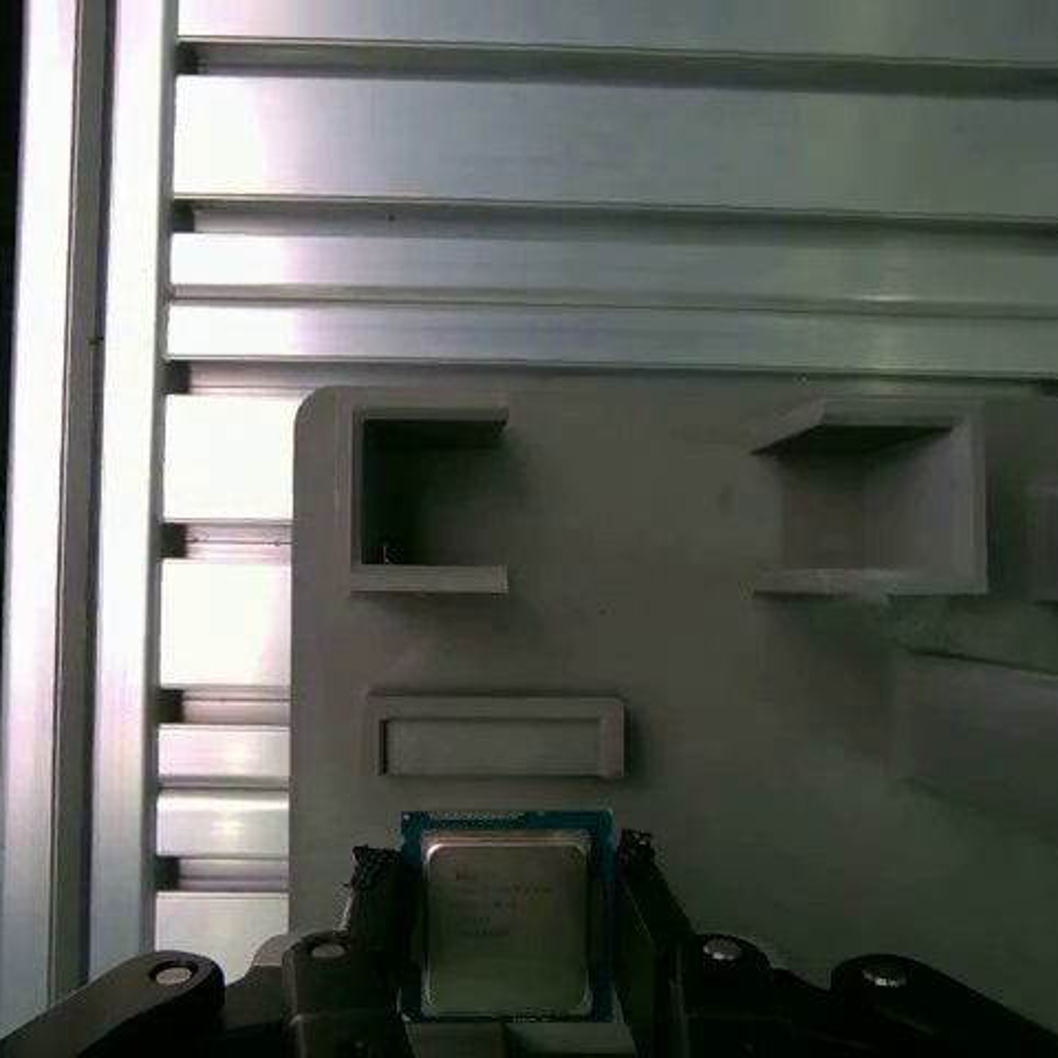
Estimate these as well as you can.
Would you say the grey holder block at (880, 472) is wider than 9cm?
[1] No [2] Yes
1
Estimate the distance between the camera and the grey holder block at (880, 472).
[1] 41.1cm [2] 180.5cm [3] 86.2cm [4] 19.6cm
4
